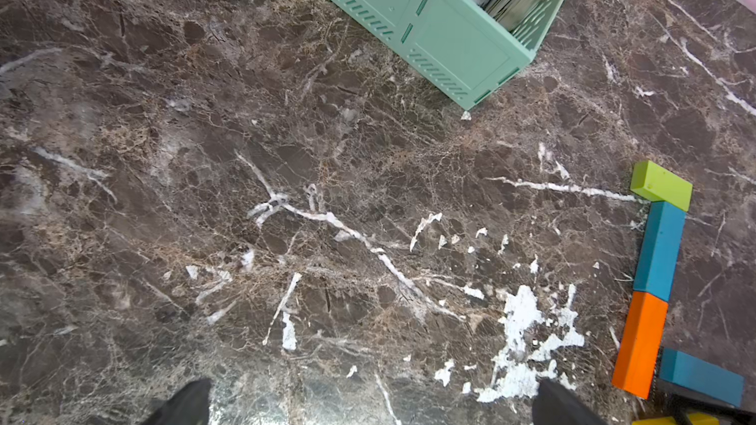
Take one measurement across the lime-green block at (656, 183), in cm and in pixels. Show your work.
True size ~ 6.4 cm
Opposite edges: (633, 172), (689, 200)
Size in pixels = sqrt((689 - 633)**2 + (200 - 172)**2) = 63 px
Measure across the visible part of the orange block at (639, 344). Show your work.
True size ~ 3.5 cm
Opposite edges: (621, 340), (658, 348)
Size in pixels = sqrt((658 - 621)**2 + (348 - 340)**2) = 38 px
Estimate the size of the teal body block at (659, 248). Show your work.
True size ~ 8.9 cm
Opposite edges: (650, 294), (669, 203)
Size in pixels = sqrt((669 - 650)**2 + (294 - 203)**2) = 93 px
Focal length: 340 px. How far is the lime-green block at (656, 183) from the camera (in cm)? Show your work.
Distance from the camera = focal length * true size / size in pixels = 340 * 6.4 / 63 = 34.5 cm
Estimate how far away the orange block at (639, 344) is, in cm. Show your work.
Distance from the camera = focal length * true size / size in pixels = 340 * 3.5 / 38 = 31.3 cm
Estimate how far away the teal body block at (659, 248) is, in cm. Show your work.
Distance from the camera = focal length * true size / size in pixels = 340 * 8.9 / 93 = 32.5 cm
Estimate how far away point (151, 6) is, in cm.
26.1
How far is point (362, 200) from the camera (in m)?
0.28
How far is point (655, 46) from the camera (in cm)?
37.9
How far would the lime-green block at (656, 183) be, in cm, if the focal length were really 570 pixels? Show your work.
Distance from the camera = focal length * true size / size in pixels = 570 * 6.4 / 63 = 57.9 cm
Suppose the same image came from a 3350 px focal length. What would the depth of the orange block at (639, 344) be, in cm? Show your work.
Distance from the camera = focal length * true size / size in pixels = 3350 * 3.5 / 38 = 308.6 cm
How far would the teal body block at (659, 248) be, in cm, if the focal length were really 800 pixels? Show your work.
Distance from the camera = focal length * true size / size in pixels = 800 * 8.9 / 93 = 76.6 cm
